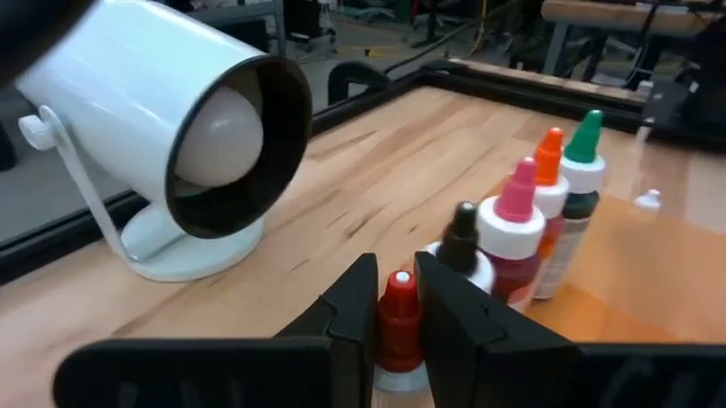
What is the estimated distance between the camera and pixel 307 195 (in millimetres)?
339

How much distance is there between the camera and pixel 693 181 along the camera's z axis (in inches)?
14.22

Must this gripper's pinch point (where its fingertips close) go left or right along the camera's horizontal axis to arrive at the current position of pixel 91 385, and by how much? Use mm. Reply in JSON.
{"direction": "left", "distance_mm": 37}

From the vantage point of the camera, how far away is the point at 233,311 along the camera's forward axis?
0.232 meters

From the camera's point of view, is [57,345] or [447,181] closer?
[57,345]

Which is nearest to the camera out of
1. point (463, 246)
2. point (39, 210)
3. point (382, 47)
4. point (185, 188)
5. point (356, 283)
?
point (356, 283)

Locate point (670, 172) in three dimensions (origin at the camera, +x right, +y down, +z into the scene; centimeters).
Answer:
(31.6, -3.6, 37.6)

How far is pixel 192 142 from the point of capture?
176mm

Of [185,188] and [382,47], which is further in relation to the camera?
[382,47]

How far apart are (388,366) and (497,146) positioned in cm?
38.0

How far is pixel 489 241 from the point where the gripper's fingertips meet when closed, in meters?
0.052

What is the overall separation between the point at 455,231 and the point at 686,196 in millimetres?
354

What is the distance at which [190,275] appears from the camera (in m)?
0.249

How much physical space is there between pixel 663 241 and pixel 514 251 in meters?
0.231

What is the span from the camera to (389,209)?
322 mm

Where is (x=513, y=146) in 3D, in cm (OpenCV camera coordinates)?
(17.1, -7.0, 42.3)

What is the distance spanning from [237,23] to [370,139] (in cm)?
293.4

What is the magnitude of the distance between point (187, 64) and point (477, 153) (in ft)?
1.034

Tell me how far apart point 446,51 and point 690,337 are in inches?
149.88

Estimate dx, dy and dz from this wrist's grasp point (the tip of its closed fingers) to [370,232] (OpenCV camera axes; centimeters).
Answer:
(-0.6, 0.1, 18.6)

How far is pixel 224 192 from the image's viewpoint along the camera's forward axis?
222 millimetres

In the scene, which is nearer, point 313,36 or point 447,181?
point 447,181

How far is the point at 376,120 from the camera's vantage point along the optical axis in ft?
1.572

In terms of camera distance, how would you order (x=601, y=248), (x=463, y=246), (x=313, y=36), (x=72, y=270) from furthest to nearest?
(x=313, y=36) → (x=601, y=248) → (x=72, y=270) → (x=463, y=246)

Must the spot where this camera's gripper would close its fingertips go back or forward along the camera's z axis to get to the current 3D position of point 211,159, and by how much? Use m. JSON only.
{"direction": "forward", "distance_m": 0.081}

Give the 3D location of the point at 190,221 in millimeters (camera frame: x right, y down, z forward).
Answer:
(-93, 8, 195)

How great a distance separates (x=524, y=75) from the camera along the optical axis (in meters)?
0.644
